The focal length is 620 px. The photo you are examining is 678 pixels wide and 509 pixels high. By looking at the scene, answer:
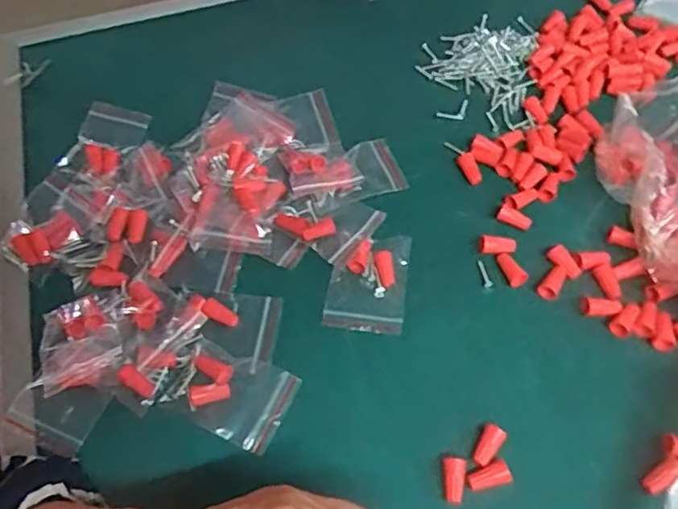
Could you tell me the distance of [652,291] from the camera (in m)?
0.386

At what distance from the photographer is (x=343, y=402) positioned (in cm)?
36.3

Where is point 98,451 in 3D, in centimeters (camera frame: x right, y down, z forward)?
(-13.6, 11.2, 34.9)

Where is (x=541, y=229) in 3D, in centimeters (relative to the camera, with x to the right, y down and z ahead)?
(13.9, -1.7, 42.2)

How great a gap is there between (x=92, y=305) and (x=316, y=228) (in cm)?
15.3

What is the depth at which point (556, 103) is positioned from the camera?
1.577 feet

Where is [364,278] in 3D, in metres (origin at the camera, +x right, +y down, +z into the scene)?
(0.017, 0.016, 0.403)

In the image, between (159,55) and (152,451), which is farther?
(159,55)

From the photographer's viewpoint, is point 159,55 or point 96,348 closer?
point 96,348

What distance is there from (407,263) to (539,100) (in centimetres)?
18.5

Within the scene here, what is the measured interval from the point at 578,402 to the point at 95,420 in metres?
0.280

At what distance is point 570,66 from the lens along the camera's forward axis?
498 millimetres

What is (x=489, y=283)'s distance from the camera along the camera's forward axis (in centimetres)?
40.2

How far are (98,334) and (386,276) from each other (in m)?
0.183

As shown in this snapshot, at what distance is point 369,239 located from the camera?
1.356 ft

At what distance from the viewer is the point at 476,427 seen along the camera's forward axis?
348 mm

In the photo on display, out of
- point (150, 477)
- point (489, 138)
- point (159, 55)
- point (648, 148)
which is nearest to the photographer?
point (150, 477)

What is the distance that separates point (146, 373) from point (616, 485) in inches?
10.69

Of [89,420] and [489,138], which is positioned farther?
[489,138]

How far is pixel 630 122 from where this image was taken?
39.6 cm

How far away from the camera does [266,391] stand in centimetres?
36.4

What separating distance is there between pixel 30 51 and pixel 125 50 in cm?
8.2

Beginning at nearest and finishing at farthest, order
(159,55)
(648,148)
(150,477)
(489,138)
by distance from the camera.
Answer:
(150,477)
(648,148)
(489,138)
(159,55)
